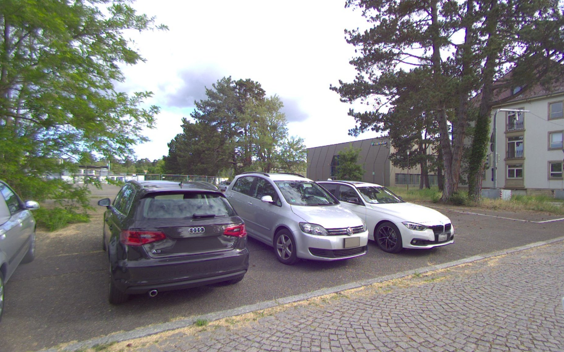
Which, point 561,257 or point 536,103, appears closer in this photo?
point 561,257

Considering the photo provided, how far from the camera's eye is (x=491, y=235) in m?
8.52

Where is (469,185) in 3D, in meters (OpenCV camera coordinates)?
(11.65, 0.59, 18.69)

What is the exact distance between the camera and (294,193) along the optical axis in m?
7.45

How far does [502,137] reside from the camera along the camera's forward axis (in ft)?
134

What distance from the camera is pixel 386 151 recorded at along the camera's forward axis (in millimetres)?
57655

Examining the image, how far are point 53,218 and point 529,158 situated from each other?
48.2 meters

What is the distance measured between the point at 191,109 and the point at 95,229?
47.0m

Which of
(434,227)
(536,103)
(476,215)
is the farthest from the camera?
(536,103)

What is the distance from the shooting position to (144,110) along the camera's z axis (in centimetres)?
1097

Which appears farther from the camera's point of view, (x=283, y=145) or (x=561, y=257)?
(x=283, y=145)

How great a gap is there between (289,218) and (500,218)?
10.9 metres

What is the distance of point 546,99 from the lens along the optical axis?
36813mm

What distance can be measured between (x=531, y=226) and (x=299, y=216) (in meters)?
9.60

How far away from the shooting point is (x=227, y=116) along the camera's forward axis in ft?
164

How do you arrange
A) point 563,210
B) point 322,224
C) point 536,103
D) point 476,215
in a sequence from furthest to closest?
point 536,103 → point 563,210 → point 476,215 → point 322,224

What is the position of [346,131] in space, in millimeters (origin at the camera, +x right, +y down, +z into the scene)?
(4441, -2967, 20935)

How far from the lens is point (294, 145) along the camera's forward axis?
4629 cm

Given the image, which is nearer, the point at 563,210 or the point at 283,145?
the point at 563,210

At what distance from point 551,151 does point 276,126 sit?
34901 mm

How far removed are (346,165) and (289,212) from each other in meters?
43.6

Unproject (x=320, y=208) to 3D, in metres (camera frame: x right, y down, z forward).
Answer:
(0.75, 0.60, 5.80)

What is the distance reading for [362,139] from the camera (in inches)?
2488
